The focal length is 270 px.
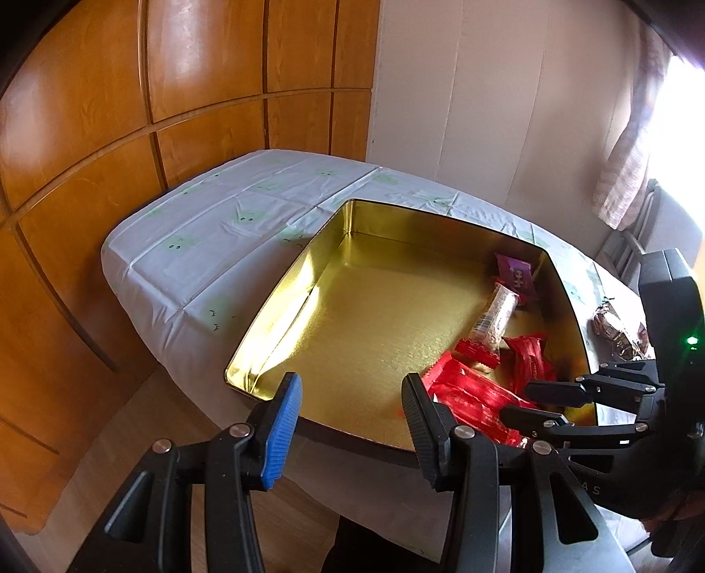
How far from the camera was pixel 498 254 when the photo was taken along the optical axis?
30.4cm

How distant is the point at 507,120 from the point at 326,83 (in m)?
0.82

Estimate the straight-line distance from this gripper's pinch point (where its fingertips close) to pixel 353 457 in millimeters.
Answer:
82

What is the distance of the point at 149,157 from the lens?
1.395ft

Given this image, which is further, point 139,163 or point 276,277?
point 139,163

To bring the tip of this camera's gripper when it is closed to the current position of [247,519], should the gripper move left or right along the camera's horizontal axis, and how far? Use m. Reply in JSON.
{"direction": "left", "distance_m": 0.023}

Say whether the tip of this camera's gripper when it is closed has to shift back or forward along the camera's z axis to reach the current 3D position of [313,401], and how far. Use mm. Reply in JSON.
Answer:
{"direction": "forward", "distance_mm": 69}

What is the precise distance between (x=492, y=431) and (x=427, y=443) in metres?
0.13

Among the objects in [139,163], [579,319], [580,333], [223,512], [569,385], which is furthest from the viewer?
[139,163]

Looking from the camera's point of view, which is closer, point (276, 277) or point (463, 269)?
point (276, 277)

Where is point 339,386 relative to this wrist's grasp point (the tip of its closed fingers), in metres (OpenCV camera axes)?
(-0.008, 0.028, 0.078)

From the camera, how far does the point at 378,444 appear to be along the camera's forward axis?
0.13 meters

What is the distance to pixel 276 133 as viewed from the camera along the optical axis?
74.6 cm

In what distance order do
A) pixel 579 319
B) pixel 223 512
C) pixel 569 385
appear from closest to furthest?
pixel 223 512
pixel 569 385
pixel 579 319

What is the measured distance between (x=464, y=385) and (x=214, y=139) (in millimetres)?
783

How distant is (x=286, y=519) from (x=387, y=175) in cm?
84.1

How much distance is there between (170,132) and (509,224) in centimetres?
76.8

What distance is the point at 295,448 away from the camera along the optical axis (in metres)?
0.18

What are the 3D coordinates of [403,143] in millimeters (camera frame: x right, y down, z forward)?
(283, -869, 1221)

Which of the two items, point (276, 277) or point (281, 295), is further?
point (276, 277)

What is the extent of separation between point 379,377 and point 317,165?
50.9 cm

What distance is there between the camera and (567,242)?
3.430 feet

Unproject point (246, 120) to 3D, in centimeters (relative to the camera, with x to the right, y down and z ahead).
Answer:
(-30.6, -55.2, 61.8)

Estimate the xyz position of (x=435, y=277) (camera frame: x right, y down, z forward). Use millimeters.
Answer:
(98, -35, 303)

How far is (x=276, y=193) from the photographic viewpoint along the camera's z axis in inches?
17.21

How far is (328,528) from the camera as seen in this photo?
509mm

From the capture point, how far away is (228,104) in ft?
1.74
